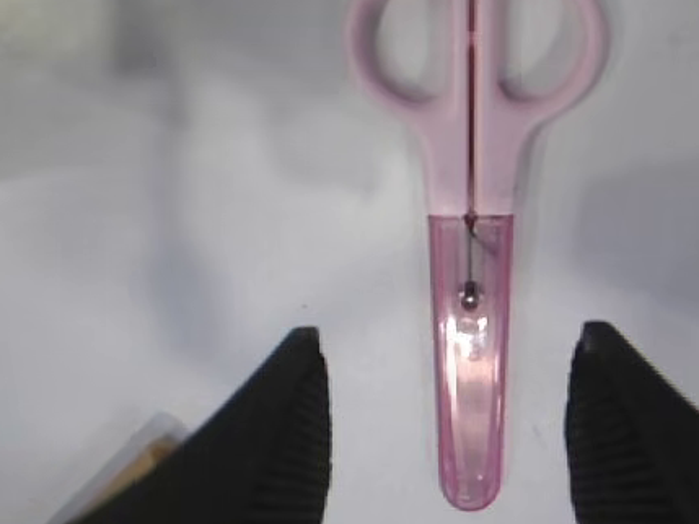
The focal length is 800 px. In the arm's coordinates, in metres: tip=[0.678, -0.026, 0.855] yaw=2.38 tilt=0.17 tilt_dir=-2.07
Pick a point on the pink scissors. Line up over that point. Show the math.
Pink scissors: pixel (473, 194)
Where the gripper would land: (450, 230)
Gap right in the picture ~ 0.004 m
Gap up in the picture ~ 0.008 m
Picture right, in the arm's axes = (cos(yaw), sin(yaw)) = (cos(2.38), sin(2.38)) = (-0.724, 0.690)
Picture up, in the arm's axes = (-sin(yaw), cos(yaw)) = (-0.690, -0.724)
Move = gap right * picture right + gap up * picture up = 0.004 * (-0.724, 0.690) + 0.008 * (-0.690, -0.724) = (-0.008, -0.003) m
Target = tip + move = (0.678, -0.026) + (-0.008, -0.003) = (0.670, -0.029) m
Distance to move = sqrt((-0.008)**2 + (-0.003)**2) = 0.009 m
Lined up to begin with (within 0.02 m)? 0.009 < 0.02, so yes
